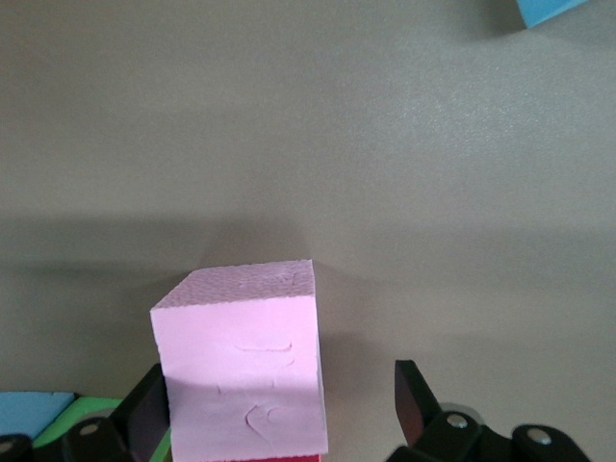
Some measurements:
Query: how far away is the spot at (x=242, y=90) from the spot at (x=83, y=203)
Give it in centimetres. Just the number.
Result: 9
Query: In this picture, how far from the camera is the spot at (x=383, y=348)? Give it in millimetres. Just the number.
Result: 195
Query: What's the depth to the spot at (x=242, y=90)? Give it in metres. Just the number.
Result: 0.17
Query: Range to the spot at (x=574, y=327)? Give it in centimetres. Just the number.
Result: 19
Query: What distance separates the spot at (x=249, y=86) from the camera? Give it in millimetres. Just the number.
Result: 173
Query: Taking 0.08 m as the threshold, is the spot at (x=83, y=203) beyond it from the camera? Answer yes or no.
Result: yes
